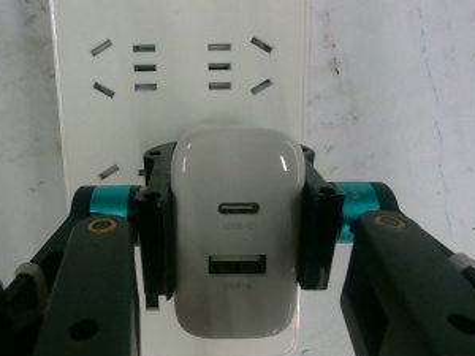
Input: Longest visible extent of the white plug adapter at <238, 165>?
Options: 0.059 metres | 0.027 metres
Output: 0.059 metres
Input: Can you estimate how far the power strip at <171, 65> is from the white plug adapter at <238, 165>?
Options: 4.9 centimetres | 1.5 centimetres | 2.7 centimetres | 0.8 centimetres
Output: 4.9 centimetres
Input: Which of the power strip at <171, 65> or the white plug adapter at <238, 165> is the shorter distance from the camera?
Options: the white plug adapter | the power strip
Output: the white plug adapter
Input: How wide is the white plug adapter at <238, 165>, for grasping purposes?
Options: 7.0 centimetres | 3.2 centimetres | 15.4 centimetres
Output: 3.2 centimetres
